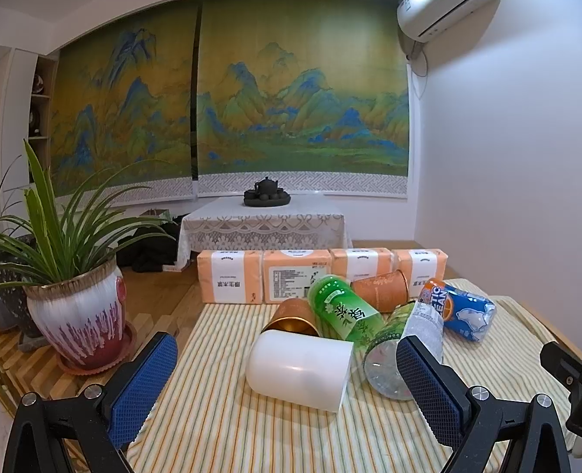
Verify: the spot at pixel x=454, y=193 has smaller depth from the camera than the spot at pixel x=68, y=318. No
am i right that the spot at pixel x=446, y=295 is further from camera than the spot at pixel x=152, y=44 No
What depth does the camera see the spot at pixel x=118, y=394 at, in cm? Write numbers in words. Six centimetres
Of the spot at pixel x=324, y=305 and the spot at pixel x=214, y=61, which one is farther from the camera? The spot at pixel x=214, y=61
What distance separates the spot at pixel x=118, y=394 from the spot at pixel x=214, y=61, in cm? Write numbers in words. One hundred ninety-nine centimetres
